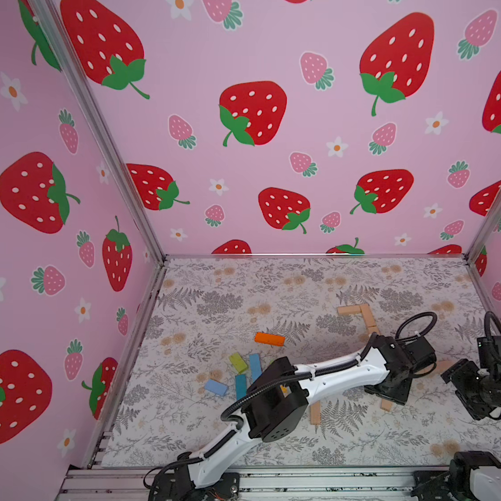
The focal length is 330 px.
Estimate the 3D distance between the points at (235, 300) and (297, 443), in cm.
49.3
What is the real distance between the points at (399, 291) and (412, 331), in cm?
16.2
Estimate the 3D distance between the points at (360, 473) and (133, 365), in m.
0.693
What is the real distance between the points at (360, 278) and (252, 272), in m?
0.389
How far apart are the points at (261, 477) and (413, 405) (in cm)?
43.3
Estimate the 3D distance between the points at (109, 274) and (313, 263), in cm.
66.1
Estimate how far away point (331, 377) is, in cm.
55.6
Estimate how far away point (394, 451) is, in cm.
80.8
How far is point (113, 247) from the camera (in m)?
0.975
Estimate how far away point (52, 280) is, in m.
0.729
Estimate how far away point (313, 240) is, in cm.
121.8
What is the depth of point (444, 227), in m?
1.176
